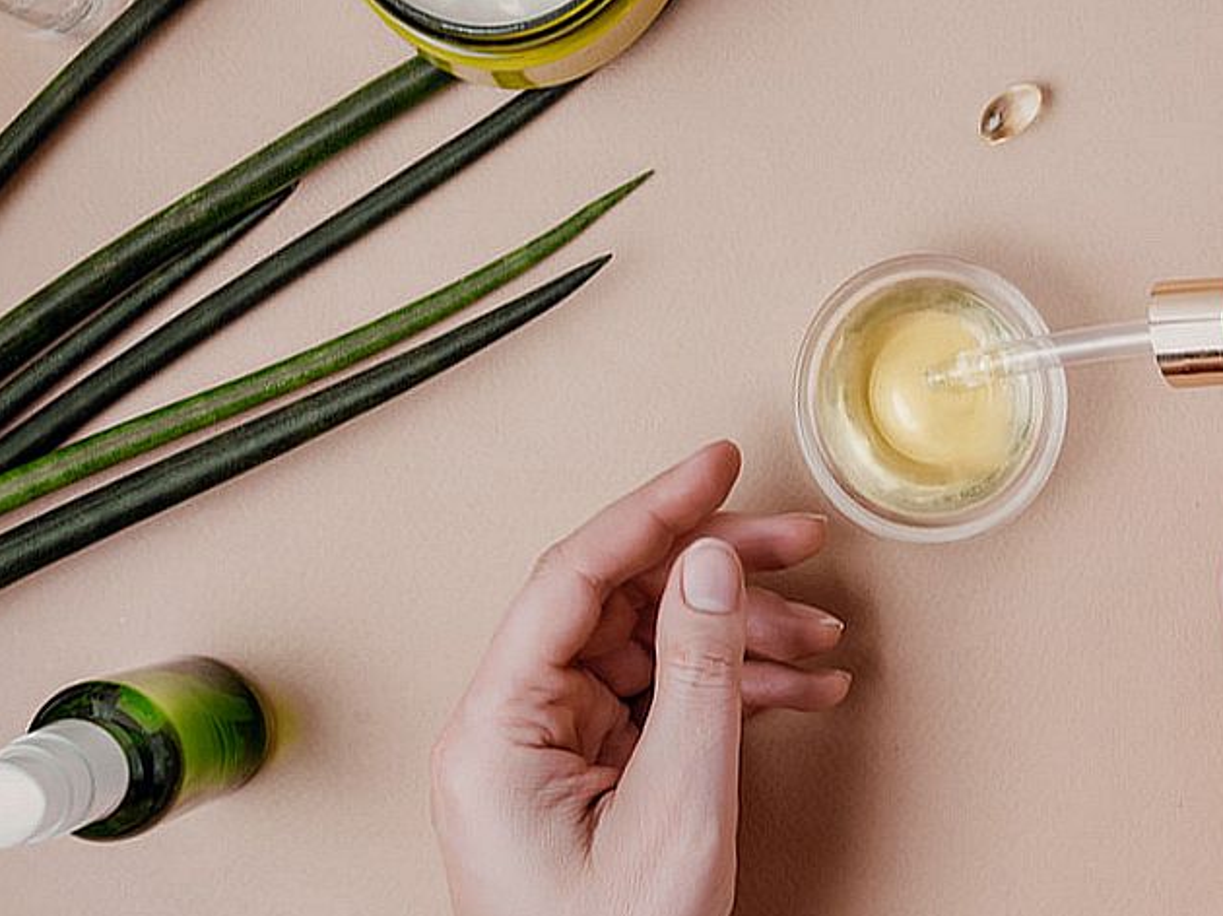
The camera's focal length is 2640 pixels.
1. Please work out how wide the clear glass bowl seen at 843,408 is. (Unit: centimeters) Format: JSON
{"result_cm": 5.4}
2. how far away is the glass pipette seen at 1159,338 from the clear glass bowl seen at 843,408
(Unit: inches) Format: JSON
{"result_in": 3.0}
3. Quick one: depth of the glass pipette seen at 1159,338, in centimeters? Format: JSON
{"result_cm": 47.9}
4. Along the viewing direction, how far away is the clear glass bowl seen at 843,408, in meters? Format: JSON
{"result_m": 0.527}
